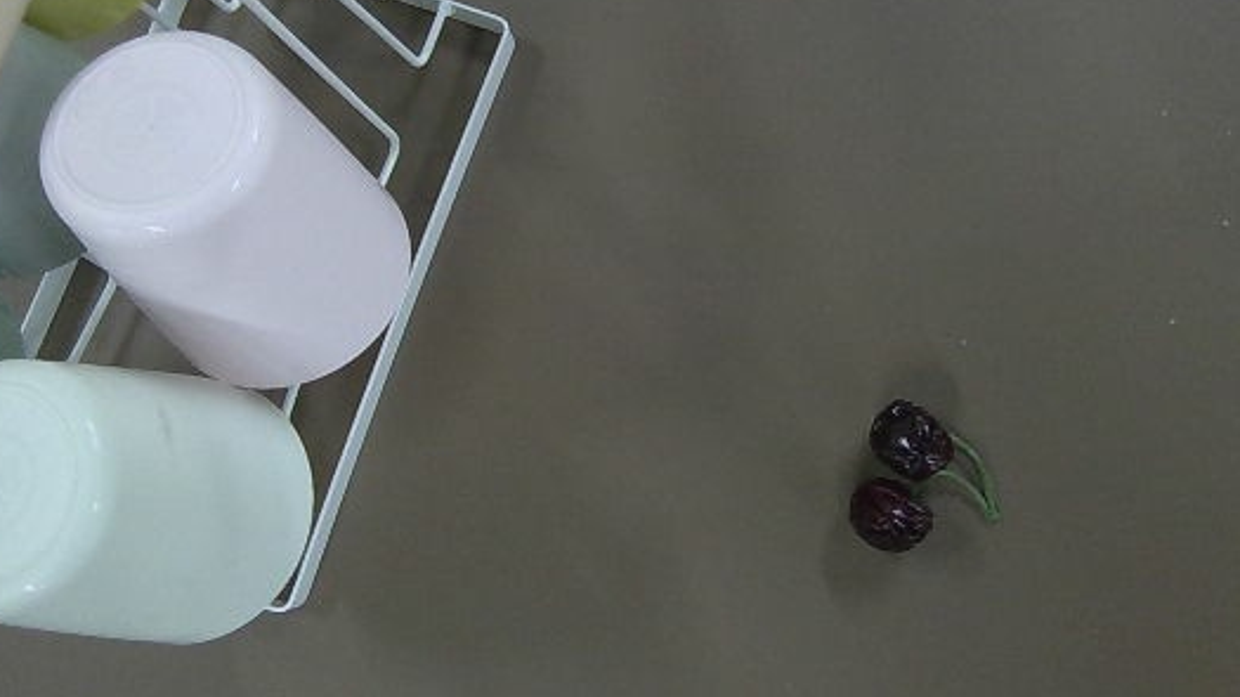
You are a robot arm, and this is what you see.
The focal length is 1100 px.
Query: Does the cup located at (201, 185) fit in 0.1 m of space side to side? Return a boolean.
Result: True
